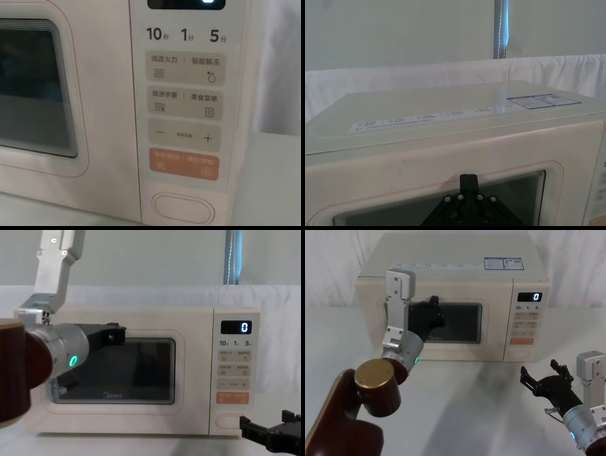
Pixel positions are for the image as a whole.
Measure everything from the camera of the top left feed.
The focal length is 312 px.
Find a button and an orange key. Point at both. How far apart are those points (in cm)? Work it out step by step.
Button: at (184, 210), depth: about 27.5 cm
Orange key: at (184, 163), depth: about 25.3 cm
Difference across the image: about 4.2 cm
Depth difference = 27.5 - 25.3 = 2.2 cm
Straight-line distance = sqrt(difference across the image^2 + depth difference^2) = sqrt(4.2^2 + 2.2^2) = 4.7 cm
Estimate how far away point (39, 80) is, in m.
0.269
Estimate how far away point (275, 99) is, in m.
0.566
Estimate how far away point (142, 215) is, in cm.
29.5
